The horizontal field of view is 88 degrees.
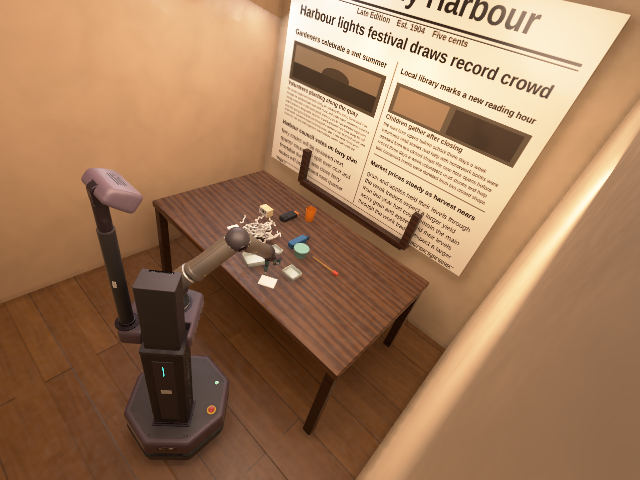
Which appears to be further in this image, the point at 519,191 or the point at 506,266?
the point at 506,266

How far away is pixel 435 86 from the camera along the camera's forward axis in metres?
1.996

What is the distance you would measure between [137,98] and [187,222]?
90.3cm

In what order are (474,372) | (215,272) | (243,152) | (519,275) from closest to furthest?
(474,372)
(519,275)
(215,272)
(243,152)

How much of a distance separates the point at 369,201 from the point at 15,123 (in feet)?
7.398

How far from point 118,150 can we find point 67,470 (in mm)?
1922

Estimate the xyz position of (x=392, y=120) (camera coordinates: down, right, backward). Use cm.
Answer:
(-81.5, 49.4, -225.4)

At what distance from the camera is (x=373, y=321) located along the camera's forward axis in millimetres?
1909

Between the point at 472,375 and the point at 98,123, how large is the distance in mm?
2520

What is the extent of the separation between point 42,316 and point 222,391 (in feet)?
4.781

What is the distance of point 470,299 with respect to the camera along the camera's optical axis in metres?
2.489

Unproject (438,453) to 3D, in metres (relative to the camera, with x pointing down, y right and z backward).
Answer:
(0.258, 0.143, -0.399)

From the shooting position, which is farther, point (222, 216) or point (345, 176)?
point (345, 176)

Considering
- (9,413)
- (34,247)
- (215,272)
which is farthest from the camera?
(215,272)

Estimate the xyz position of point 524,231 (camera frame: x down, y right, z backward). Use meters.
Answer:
(-0.053, 1.285, -2.077)

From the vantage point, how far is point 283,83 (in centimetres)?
277.3

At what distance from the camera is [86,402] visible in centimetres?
194.2

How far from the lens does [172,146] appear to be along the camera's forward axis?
2618 mm

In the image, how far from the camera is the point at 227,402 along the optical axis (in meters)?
2.107

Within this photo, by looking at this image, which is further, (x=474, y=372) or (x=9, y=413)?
(x=9, y=413)

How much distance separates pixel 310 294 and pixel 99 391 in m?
1.410

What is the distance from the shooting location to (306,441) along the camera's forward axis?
6.650 feet

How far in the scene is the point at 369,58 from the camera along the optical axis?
2.205m
